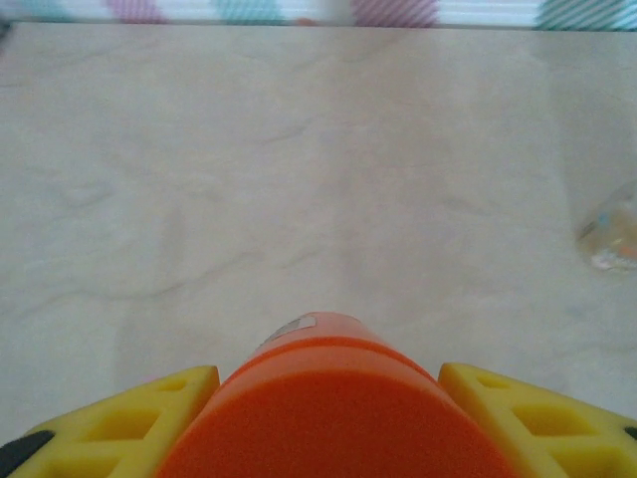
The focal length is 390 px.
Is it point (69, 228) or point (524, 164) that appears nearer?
point (524, 164)

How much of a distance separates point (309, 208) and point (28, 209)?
1.187ft

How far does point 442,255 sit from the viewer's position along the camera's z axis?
326 mm

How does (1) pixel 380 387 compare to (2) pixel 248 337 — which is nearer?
(1) pixel 380 387

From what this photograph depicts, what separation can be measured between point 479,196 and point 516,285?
0.260 feet

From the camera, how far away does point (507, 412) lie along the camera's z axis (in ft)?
0.228

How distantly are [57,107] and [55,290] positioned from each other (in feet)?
0.843

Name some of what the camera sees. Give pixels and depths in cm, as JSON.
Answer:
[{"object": "orange bottle", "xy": [333, 398], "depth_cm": 6.3}]

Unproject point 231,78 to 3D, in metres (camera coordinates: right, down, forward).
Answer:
(-0.095, -0.186, 0.448)

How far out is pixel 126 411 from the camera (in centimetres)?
7.0

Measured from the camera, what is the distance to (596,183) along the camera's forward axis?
0.309 m

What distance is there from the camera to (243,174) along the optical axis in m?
0.404

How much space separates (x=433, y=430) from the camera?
0.061 m

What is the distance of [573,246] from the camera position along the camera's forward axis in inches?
11.84

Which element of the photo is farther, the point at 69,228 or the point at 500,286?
the point at 69,228

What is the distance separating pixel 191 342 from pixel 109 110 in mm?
320

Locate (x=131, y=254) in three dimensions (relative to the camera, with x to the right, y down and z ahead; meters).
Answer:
(-0.193, 0.015, 0.413)

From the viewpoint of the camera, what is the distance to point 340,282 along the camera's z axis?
1.125 ft
